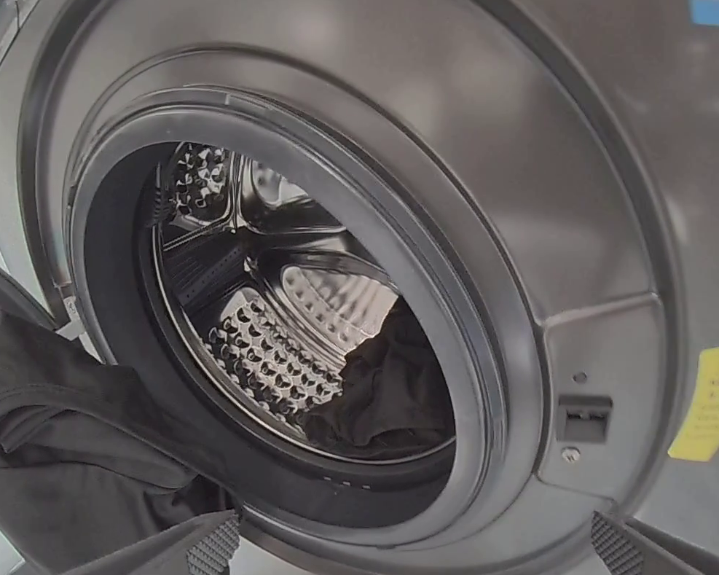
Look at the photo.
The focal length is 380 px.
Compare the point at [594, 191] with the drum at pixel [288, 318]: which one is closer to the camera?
the point at [594, 191]

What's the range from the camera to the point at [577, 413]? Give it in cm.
12.8 cm

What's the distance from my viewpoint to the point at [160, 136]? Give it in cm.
16.0 cm

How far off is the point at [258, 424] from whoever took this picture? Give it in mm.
361 mm

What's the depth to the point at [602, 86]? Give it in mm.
81 mm

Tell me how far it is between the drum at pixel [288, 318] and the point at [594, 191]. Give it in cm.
52.6 cm

